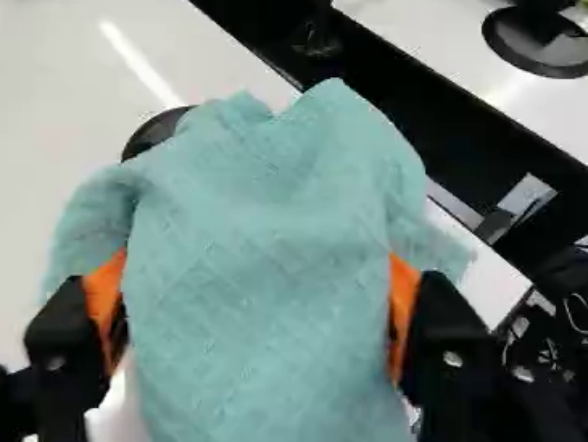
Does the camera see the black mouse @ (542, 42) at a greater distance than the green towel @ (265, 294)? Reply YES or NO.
YES

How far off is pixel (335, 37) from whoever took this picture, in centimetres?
About 32.4 cm

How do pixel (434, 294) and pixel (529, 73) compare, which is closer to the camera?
Pixel (434, 294)

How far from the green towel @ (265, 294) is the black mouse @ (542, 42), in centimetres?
About 32.2 cm

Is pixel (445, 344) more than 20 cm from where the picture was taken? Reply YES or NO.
NO

